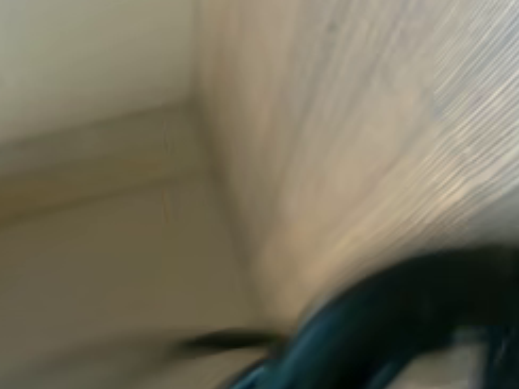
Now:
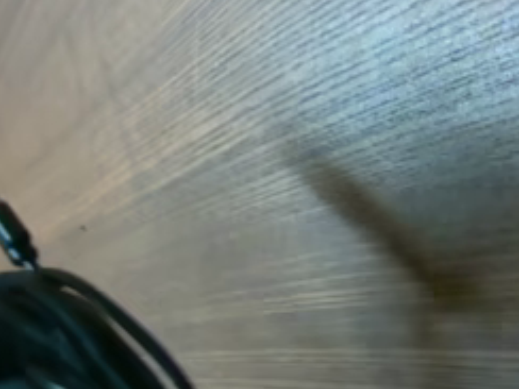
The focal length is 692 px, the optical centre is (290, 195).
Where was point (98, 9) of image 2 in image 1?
[413, 38]
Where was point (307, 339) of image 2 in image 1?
out of view
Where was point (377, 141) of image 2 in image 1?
out of view
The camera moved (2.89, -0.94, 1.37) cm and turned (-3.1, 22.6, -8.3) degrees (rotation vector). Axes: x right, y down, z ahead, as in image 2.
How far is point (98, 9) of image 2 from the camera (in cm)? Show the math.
Same point in image 1: (413, 38)
Lens distortion: small
Corrected for the turn = (413, 38) rotated by (3.1, -22.6, 8.3) degrees = (162, -3)
Shift in x = 162 − 98 = 64 px
Pixels from centre = 162 − 290 = -128 px
Depth = (focal length × move right − pixels from centre × move ahead) ÷ shift = (692 × 2.89 − (-128) × 1.37) ÷ 64 = (1999.88 − (-175.36)) ÷ 64 = 2175.24 ÷ 64 = 34.0 cm
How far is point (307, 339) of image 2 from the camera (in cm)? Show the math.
Same point in image 1: out of view, so can't triangulate
Estimated depth ≈ 25.0 cm
